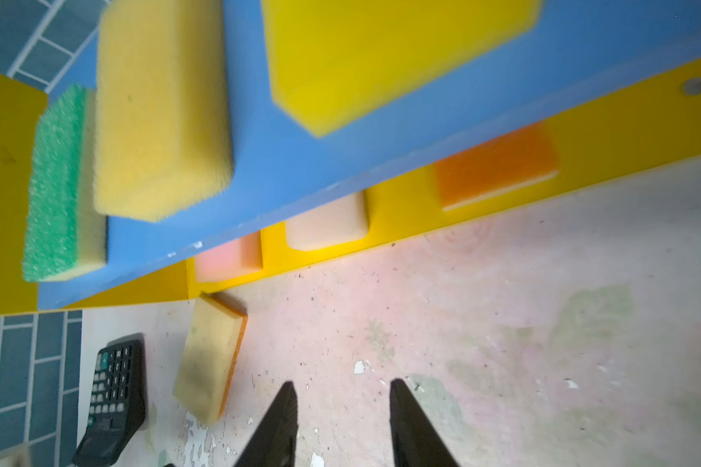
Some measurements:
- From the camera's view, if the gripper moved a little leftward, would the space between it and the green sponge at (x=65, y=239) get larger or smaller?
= smaller
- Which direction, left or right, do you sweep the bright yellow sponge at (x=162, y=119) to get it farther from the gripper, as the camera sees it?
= left
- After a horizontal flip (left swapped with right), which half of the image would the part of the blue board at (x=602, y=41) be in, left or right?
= left
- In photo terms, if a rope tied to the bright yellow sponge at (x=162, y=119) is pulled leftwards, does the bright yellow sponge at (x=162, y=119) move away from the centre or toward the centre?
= away from the centre
